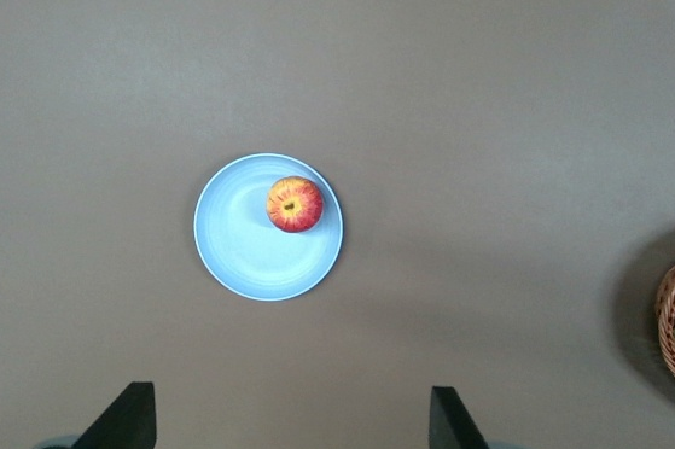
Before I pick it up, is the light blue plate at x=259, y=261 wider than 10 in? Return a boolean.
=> False
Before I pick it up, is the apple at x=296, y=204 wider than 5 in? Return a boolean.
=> False
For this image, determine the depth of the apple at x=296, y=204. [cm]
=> 58.7 cm
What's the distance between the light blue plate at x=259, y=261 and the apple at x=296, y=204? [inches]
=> 4.6 in
